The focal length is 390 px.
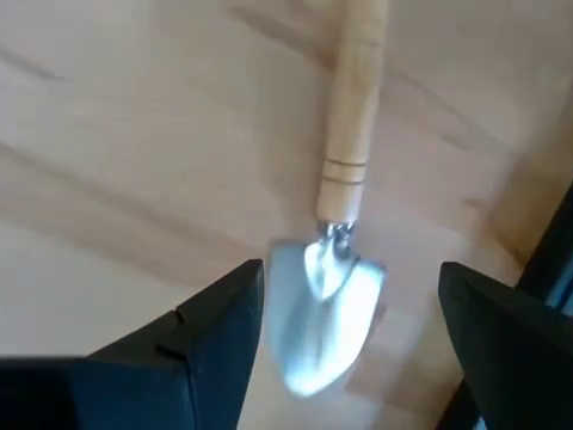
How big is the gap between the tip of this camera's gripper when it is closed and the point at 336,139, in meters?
0.059

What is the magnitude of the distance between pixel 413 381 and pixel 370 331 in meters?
0.039

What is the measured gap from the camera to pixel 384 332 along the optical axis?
0.559 feet

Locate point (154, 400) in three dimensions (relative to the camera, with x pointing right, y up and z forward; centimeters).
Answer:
(-1.6, -2.3, 5.0)

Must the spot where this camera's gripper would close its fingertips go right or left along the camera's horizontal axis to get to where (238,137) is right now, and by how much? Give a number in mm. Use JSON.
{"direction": "left", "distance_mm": 37}

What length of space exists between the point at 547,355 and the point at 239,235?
0.107 m

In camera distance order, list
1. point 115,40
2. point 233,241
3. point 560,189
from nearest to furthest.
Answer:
point 115,40 < point 233,241 < point 560,189

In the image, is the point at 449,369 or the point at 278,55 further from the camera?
the point at 449,369

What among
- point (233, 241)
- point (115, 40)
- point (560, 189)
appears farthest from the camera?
point (560, 189)

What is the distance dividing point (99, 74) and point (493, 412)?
0.141 m

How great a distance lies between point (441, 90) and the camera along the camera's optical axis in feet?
0.490

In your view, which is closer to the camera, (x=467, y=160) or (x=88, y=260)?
(x=88, y=260)

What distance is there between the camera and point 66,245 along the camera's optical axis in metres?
0.136

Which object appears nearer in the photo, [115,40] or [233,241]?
[115,40]

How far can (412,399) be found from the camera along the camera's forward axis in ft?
0.603

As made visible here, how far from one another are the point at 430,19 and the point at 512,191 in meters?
0.084

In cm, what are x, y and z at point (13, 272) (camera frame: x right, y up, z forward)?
(-8.9, -1.9, 13.5)

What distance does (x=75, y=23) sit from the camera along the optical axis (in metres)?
0.121

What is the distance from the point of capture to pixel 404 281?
165 millimetres

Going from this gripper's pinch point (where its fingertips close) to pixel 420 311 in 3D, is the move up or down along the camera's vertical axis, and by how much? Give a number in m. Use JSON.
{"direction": "down", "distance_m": 0.026}

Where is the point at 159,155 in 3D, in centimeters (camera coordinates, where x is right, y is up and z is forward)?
(-4.3, 2.0, 13.5)

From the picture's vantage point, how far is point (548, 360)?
0.061m

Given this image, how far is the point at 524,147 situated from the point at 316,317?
0.388 feet

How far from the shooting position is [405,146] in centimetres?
15.2

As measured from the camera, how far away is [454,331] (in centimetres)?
9.4

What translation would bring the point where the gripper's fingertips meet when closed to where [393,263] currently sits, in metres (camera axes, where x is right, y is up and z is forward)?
(0.025, -0.003, 0.054)

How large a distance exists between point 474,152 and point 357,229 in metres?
0.061
